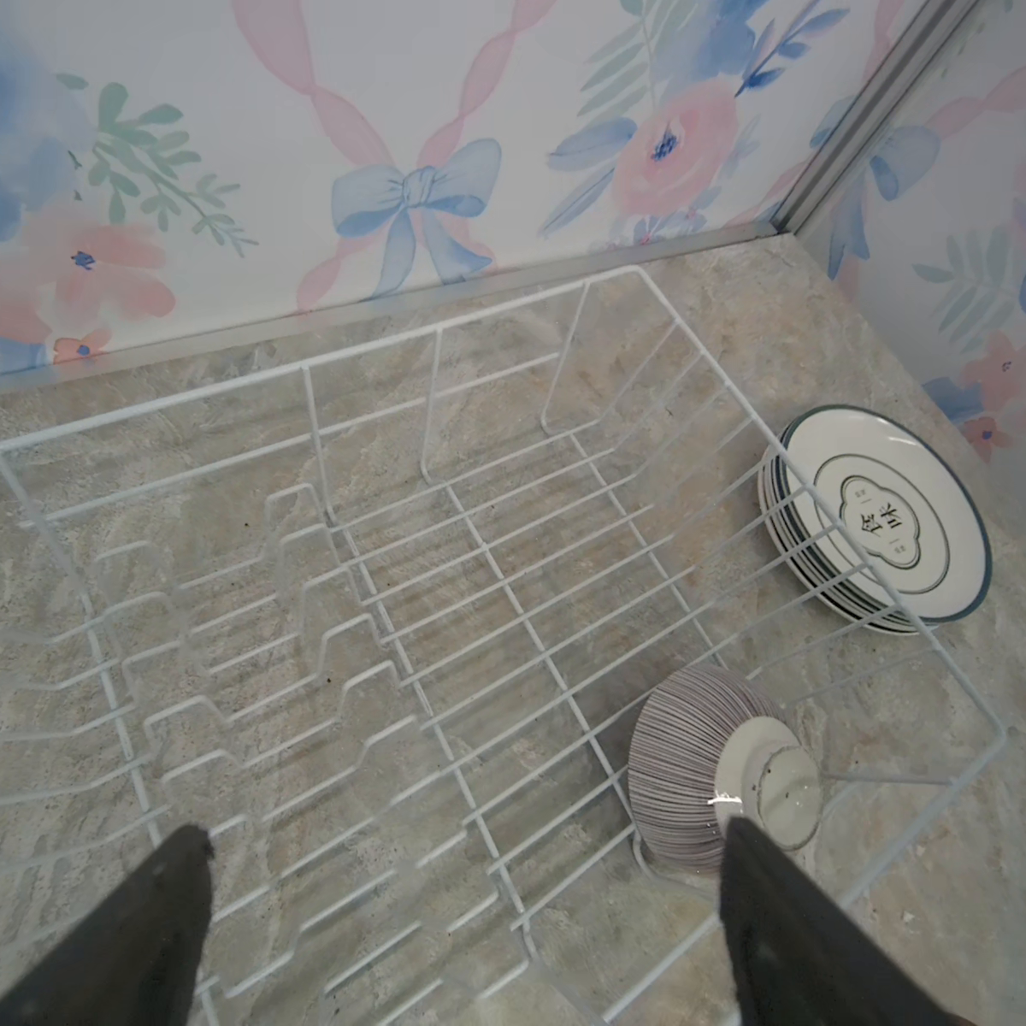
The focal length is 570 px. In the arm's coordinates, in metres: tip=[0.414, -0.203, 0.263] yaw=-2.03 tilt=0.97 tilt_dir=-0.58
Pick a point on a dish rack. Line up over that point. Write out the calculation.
Dish rack: pixel (315, 604)
Where the gripper would land: (366, 862)
Gap right in the picture ≈ -0.040 m
Gap up in the picture ≈ 0.135 m
Picture right, in the arm's axes = (cos(yaw), sin(yaw)) = (cos(-2.03), sin(-2.03)) = (-0.443, -0.896)
Picture up, in the arm's axes = (-sin(yaw), cos(yaw)) = (0.896, -0.443)
Move = gap right × picture right + gap up × picture up = -0.040 × (-0.443, -0.896) + 0.135 × (0.896, -0.443) = (0.139, -0.024) m
Goal = tip + move = (0.414, -0.203) + (0.139, -0.024) = (0.553, -0.227) m
Distance to move = √(0.139² + (-0.024)²) = 0.141 m
Lined up before moving (within 0.02 m)? 0.141 ≥ 0.02, so no
